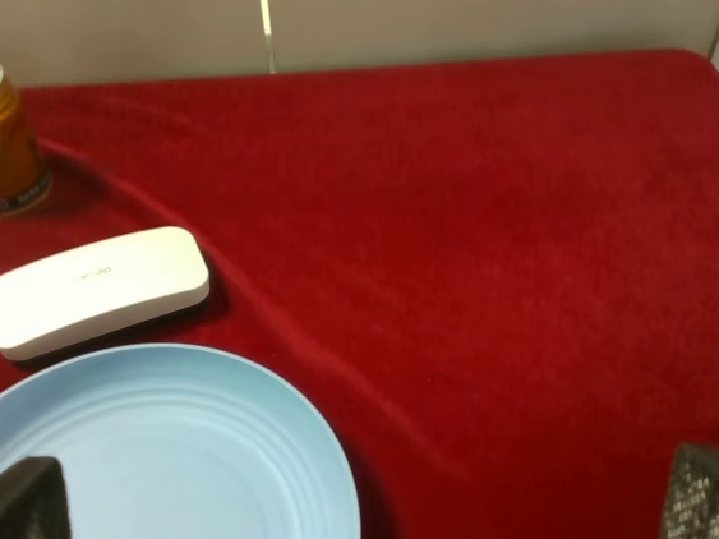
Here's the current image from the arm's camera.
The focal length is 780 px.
Give me the fingertip distance to the plate at [224, 512].
Answer: Measured at the fingertips, my distance to the plate at [224, 512] is 29.1 cm.
